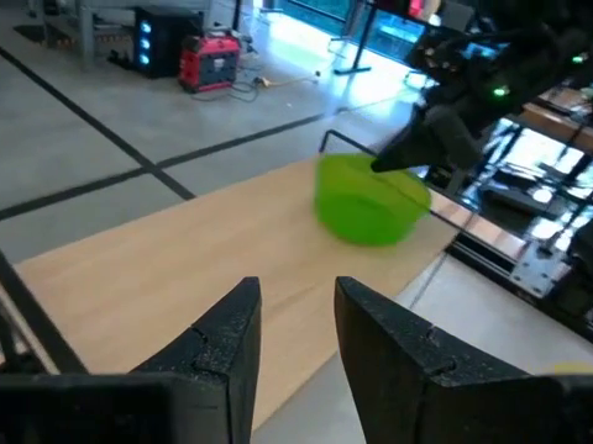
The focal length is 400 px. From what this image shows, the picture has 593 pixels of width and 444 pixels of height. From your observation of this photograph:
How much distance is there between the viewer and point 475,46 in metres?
0.365

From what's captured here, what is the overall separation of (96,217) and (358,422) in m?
1.644

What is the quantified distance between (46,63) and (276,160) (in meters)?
2.019

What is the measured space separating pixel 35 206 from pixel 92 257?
1.720 meters

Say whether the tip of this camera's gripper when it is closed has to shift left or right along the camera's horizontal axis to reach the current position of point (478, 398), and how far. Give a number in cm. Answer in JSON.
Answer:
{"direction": "right", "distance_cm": 2.1}

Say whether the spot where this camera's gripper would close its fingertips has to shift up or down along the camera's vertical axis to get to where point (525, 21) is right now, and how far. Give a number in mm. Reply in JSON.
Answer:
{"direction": "up", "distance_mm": 182}

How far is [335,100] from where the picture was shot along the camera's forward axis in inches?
150.04

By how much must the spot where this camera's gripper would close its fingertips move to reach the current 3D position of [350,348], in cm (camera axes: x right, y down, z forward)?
(1.2, 0.9, -1.7)

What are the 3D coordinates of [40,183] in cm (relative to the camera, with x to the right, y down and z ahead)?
(-123.9, -18.9, 182.4)

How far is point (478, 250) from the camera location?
0.723m

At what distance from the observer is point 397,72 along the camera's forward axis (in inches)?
188.89

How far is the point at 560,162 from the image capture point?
3257 millimetres

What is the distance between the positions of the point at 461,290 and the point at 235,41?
3132mm

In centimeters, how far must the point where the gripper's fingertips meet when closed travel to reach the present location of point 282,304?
21.1

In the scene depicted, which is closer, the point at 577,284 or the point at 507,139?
the point at 577,284

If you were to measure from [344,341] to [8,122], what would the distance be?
2.724 m

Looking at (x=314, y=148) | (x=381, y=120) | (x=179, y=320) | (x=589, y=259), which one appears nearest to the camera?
(x=179, y=320)

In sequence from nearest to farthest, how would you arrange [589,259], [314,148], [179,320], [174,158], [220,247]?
[179,320] < [220,247] < [589,259] < [174,158] < [314,148]

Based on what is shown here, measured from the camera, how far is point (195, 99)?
3069mm

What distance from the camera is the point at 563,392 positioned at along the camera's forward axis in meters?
0.038

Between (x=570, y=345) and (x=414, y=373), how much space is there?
0.668 metres

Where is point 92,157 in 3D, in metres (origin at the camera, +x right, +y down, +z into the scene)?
(-1.125, -0.358, 2.108)

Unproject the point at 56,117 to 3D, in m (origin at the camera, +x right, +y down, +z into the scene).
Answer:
(-1.476, -0.643, 2.330)

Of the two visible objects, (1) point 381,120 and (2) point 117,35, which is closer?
(2) point 117,35

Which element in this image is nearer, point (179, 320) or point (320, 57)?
point (179, 320)

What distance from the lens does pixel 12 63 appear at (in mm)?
2802

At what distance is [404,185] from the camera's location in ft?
1.370
